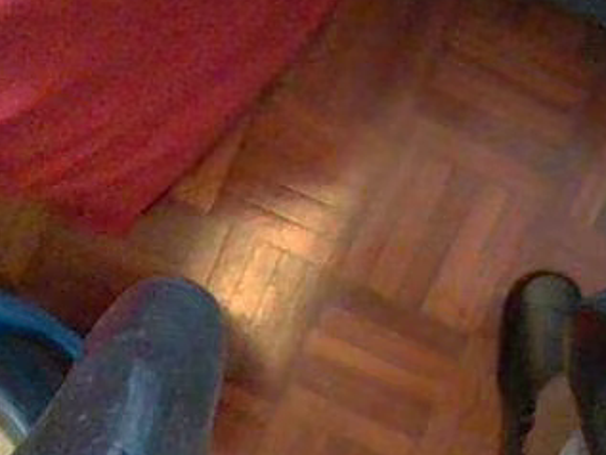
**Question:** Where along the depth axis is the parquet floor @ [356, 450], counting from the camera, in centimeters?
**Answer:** roughly 64.4 cm

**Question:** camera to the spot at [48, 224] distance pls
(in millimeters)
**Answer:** roughly 664 mm

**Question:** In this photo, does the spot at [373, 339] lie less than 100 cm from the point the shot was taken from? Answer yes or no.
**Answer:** yes

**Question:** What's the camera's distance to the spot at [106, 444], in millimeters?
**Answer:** roughly 64 mm

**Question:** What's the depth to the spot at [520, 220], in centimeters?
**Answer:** roughly 63.5 cm

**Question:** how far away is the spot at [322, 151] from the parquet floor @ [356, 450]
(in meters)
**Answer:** roughly 0.255 m

